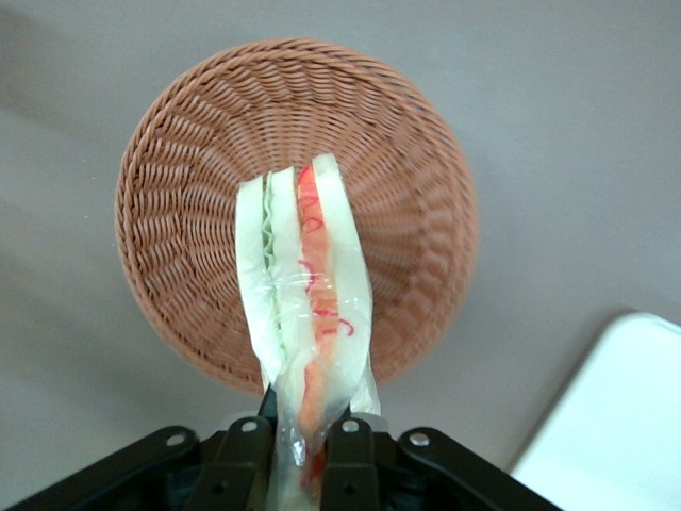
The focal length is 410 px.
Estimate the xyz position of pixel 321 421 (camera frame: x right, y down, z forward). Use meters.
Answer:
(-0.007, 0.049, 0.126)

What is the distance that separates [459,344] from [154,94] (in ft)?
1.183

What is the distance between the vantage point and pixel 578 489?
41.9cm

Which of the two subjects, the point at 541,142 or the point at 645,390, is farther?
the point at 645,390

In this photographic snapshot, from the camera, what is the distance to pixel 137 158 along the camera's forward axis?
321mm

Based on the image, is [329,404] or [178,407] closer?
[329,404]

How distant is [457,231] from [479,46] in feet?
0.513

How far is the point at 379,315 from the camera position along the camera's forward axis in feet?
1.234

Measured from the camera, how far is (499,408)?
408 millimetres

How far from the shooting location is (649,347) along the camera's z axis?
0.379m

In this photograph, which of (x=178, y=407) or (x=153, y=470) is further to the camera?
(x=178, y=407)

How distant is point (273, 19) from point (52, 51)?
0.652 ft

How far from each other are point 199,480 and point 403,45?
347 mm

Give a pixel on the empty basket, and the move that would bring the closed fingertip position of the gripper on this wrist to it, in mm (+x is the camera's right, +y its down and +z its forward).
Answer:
(202, 181), offset (-113, -123, 202)

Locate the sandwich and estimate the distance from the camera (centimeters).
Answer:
(303, 287), 15.1 centimeters

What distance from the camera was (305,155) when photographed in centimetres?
34.9

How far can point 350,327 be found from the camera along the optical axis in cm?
14.3

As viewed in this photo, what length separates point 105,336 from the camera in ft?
1.382

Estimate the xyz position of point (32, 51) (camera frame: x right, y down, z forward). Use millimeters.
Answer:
(-273, -184, 362)
